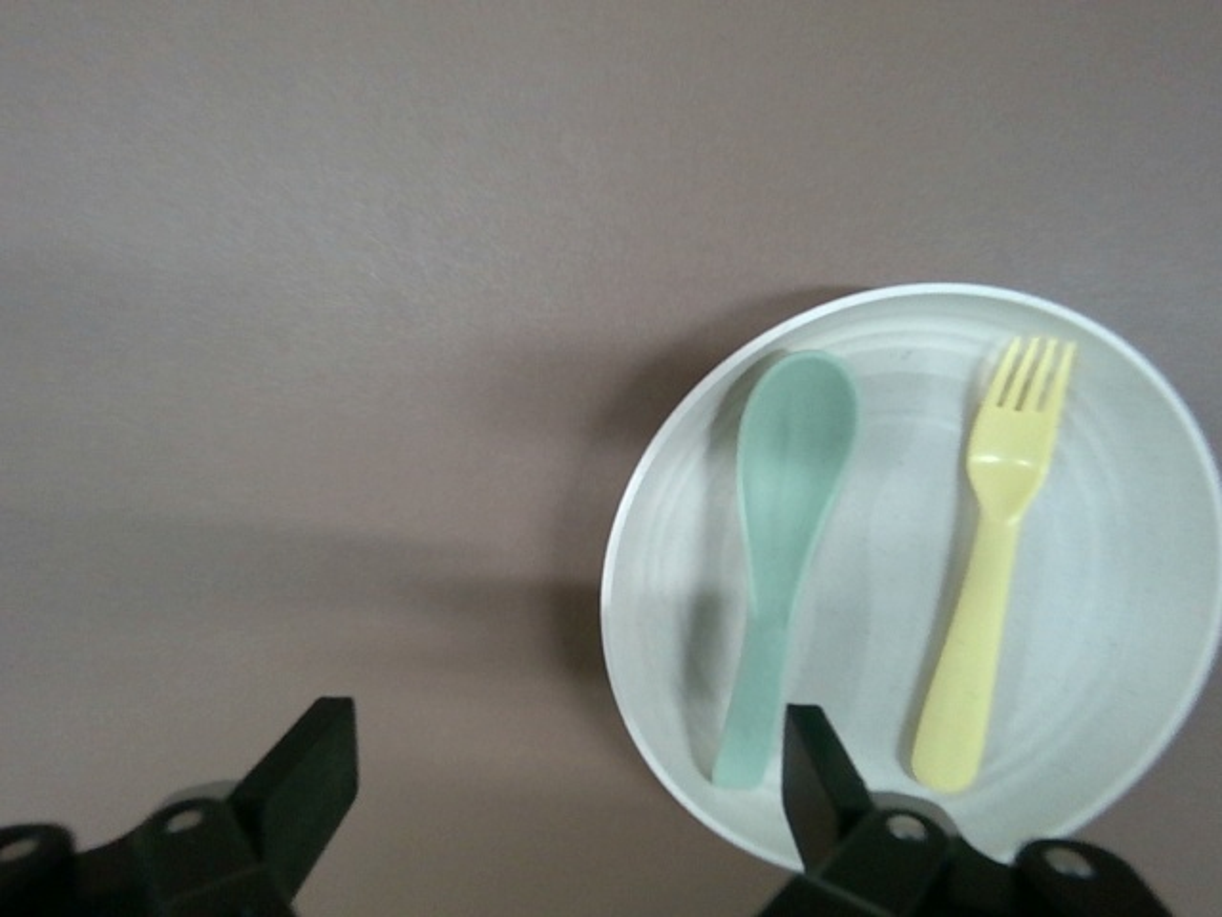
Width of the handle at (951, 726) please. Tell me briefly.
Maybe 0.02 m.

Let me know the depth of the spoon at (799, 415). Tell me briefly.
Looks like 0.23 m.

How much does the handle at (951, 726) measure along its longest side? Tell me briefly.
Around 0.10 m long.

